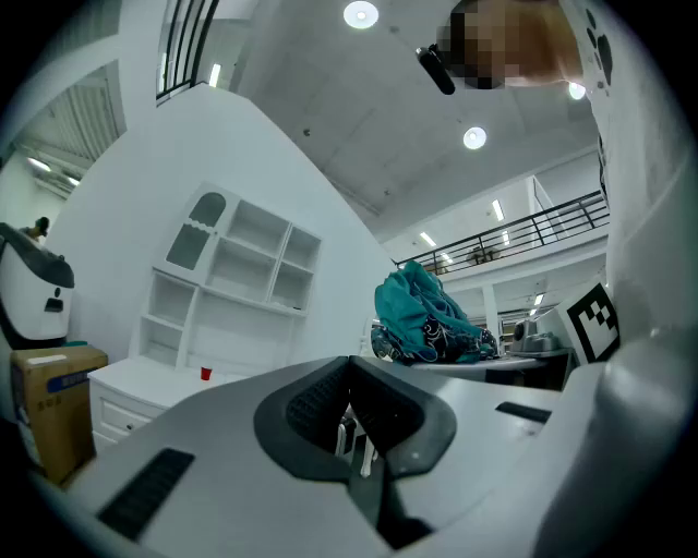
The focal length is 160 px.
Q1. Taking depth into account, what's the distance between pixel (354,241) and pixel (281,202) (metres)? Roughly is fine.
A1. Roughly 1.1 metres.

Q2. Give an estimate of the distance between pixel (231,243) and pixel (199,261). Measure in metres. Roughly is fine.
A2. About 0.3 metres, straight-line.

Q3. How far from the camera would you say pixel (474,216) is (metres)? Roughly is fine.
A3. 3.9 metres or so.

